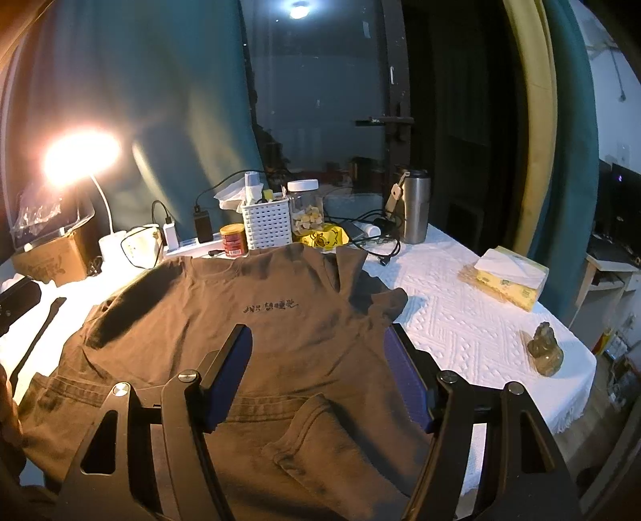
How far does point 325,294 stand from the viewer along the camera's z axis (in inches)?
14.42

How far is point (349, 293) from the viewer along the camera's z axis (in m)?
0.344

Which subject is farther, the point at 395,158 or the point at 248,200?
the point at 395,158

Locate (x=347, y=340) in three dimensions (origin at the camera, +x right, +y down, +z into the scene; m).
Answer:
(0.036, 0.093, 0.283)

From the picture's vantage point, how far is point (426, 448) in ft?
0.505

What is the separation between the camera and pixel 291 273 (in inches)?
16.20

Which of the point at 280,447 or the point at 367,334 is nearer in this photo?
the point at 280,447

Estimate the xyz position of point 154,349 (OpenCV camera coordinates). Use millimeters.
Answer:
(-222, 118, 268)

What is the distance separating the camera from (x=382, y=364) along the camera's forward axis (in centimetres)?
24.8

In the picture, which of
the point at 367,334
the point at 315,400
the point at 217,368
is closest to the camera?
the point at 217,368

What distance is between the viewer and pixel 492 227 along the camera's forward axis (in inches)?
30.94

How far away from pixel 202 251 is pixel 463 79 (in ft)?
3.328

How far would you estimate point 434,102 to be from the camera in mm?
595

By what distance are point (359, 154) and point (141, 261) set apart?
2.092 feet

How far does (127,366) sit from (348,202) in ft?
2.164

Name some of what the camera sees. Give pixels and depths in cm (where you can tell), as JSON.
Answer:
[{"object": "white perforated basket", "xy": [267, 225], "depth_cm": 49.2}, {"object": "lit desk lamp", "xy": [82, 156]}, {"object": "white textured tablecloth", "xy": [453, 317], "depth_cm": 30.5}, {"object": "small red can", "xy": [233, 240], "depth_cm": 50.9}, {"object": "steel tumbler", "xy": [415, 206], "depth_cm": 48.5}, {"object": "yellow packet", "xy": [325, 237], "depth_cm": 50.3}]

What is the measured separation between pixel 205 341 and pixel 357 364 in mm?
194

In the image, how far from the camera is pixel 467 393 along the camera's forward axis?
6.0cm
